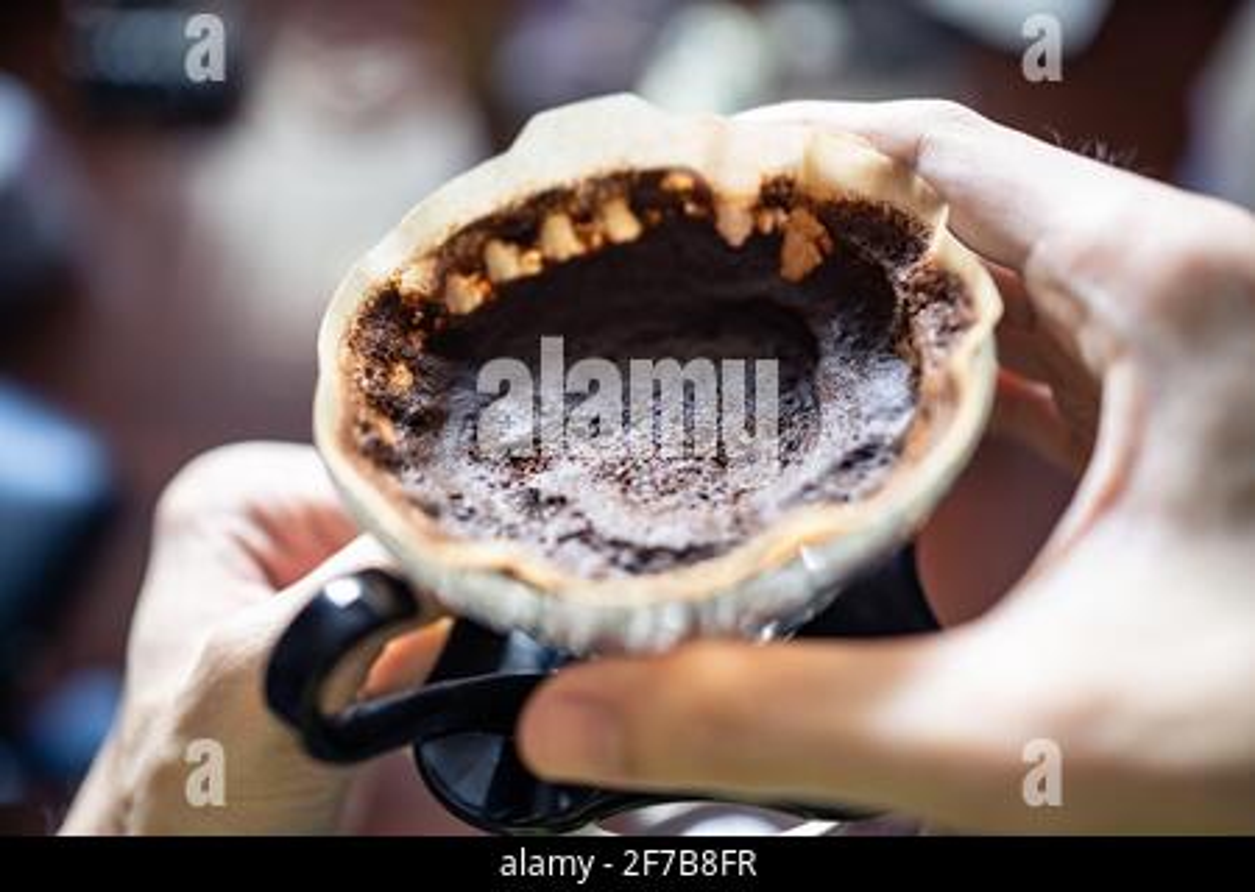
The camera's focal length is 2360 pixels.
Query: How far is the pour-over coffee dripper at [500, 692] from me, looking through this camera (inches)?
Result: It's about 15.2 in away.
